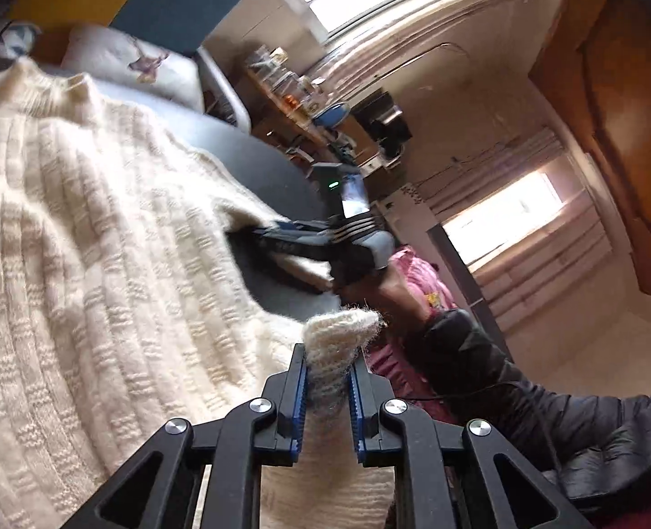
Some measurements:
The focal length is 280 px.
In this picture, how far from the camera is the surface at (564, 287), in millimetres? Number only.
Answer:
2350
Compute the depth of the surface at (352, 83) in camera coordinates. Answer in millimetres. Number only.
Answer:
1509
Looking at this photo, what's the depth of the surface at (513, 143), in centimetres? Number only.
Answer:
239.8
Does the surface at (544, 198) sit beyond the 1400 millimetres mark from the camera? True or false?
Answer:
true
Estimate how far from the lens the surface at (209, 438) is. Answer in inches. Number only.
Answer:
2.5
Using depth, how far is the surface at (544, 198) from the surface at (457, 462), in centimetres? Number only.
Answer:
347.8
